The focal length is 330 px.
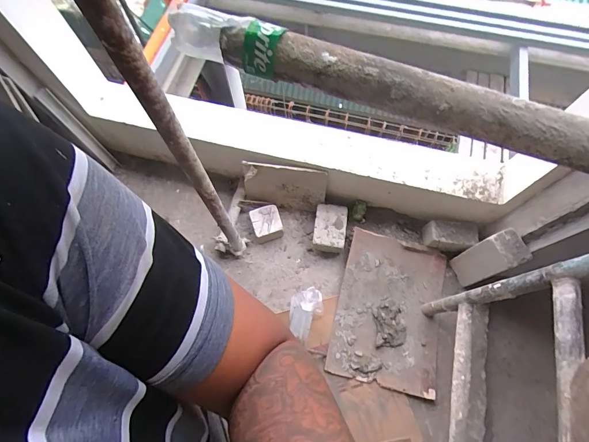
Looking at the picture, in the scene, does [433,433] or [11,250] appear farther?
[433,433]

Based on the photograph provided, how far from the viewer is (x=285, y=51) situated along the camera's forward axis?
326mm

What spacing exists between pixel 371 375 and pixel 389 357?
0.105 meters

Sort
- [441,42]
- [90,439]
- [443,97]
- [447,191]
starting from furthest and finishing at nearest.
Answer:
[441,42] > [447,191] > [443,97] > [90,439]

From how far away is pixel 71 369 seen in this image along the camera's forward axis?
15.9 centimetres

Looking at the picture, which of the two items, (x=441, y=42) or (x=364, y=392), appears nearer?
(x=364, y=392)

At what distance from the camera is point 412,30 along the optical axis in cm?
230.9

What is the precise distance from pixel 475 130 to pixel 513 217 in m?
1.190

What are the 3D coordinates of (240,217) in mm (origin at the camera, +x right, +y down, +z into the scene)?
(-270, -16, 1659)

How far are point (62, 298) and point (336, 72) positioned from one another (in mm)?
291

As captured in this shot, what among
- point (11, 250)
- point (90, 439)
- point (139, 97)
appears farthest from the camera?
point (139, 97)

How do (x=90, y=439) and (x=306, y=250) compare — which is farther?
(x=306, y=250)

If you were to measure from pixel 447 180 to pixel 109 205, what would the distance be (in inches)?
53.47

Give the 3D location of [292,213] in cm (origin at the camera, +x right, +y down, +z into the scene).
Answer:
(-0.9, -3.6, 164.5)

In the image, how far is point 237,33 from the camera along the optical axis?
33.4cm

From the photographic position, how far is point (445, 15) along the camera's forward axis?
2.119 metres

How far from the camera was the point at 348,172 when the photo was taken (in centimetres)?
136.4

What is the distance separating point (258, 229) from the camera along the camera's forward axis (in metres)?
1.527

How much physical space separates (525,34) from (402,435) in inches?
99.39

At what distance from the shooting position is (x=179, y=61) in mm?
2153

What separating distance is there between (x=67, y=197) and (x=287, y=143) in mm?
1516

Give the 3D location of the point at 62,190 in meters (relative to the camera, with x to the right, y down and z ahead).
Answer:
(-0.111, -0.014, 0.159)

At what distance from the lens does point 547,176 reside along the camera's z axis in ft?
3.638
